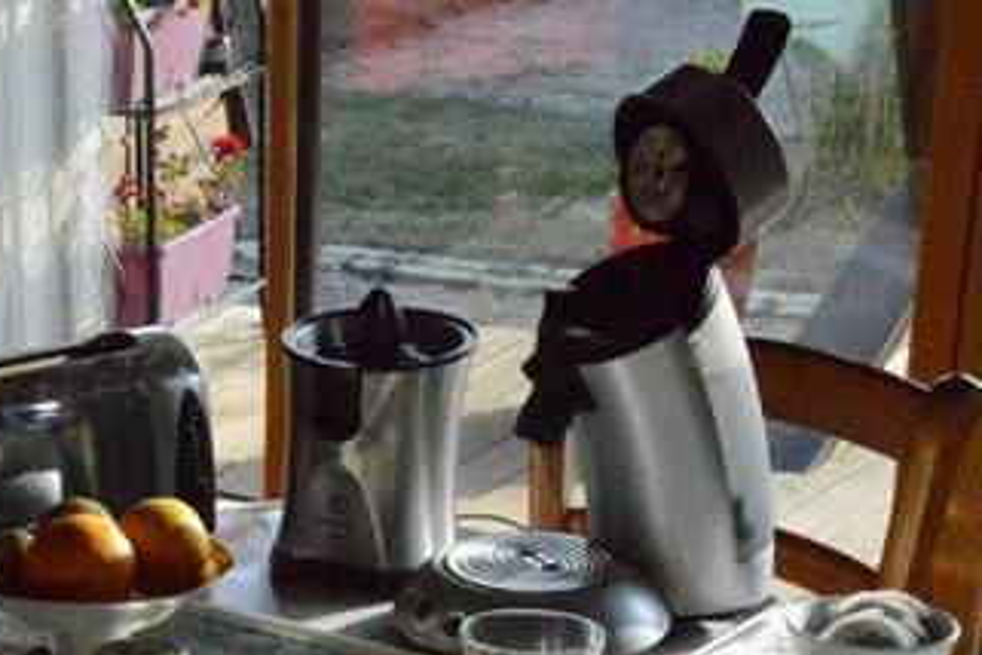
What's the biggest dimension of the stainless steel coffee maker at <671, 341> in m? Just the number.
0.36
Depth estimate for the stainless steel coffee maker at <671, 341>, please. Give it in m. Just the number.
2.52
